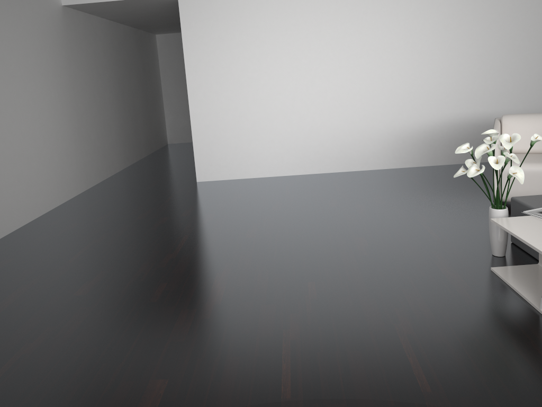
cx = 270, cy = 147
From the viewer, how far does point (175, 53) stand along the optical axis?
9575 mm

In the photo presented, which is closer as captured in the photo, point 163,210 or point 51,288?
point 51,288

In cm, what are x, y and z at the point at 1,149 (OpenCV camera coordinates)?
(-245, 2, 423)

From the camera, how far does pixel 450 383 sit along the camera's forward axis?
5.92ft

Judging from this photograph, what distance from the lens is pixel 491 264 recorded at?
283cm

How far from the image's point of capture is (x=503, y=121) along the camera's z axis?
14.2ft

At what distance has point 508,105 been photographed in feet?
18.3

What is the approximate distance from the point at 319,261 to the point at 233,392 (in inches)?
52.3

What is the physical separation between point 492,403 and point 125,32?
742cm

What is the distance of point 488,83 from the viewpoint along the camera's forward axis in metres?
5.54

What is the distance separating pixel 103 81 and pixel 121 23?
53.6 inches

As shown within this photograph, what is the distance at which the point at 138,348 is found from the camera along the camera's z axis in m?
2.22

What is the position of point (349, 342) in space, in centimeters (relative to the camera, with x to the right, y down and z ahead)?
(36, 89, 213)

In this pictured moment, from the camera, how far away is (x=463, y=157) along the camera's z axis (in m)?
5.68

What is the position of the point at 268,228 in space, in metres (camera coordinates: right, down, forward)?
(-0.02, 0.67, 3.82)

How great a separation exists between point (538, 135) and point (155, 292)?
243 cm

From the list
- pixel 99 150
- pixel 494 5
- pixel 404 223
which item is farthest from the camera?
pixel 99 150

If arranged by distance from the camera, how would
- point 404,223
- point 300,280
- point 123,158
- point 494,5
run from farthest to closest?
point 123,158 > point 494,5 > point 404,223 > point 300,280

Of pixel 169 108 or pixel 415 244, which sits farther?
pixel 169 108

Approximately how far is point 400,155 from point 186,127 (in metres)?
5.32

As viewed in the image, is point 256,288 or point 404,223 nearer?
point 256,288

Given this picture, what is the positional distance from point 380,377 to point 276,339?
529 mm

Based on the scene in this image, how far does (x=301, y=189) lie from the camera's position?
198 inches
